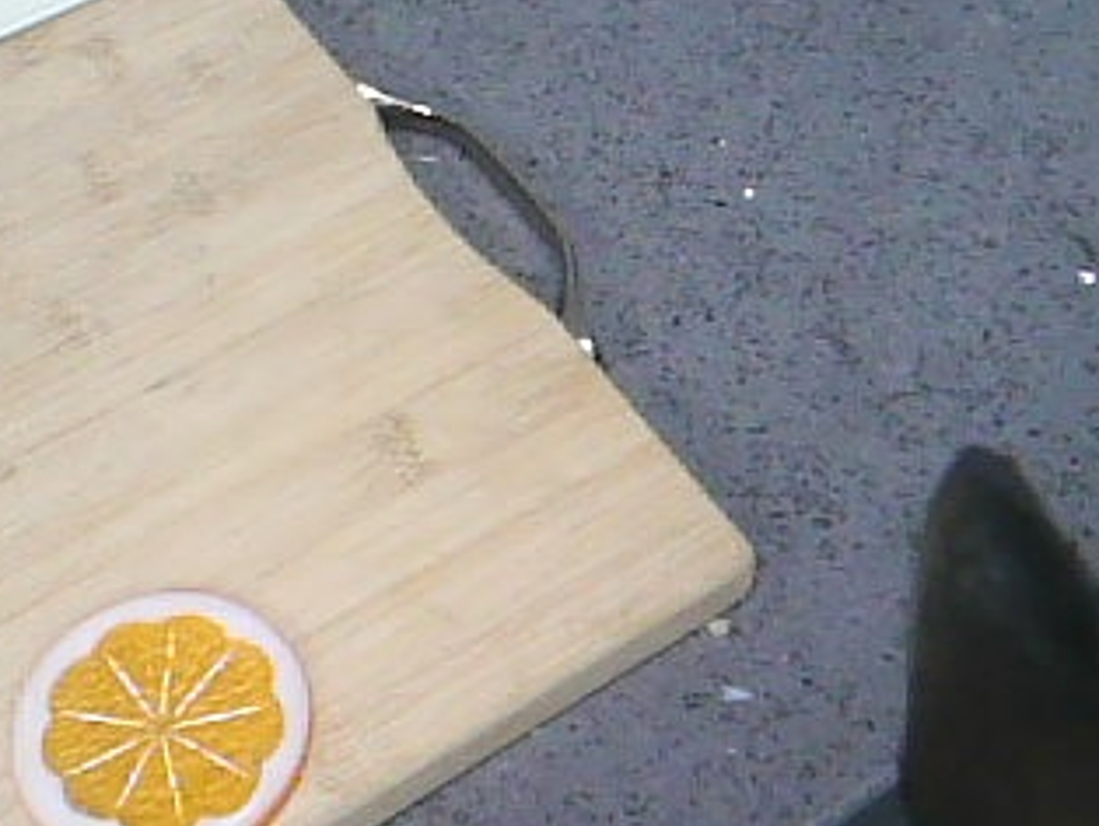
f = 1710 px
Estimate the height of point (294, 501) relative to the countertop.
1.5 centimetres.
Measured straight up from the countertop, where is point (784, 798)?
0.0 centimetres.
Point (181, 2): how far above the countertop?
1.6 centimetres.
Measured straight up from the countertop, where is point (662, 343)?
0.0 centimetres.
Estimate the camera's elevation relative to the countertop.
32.7 centimetres.
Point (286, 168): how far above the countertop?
1.6 centimetres.
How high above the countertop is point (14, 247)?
1.6 centimetres.
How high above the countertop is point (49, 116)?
1.6 centimetres.
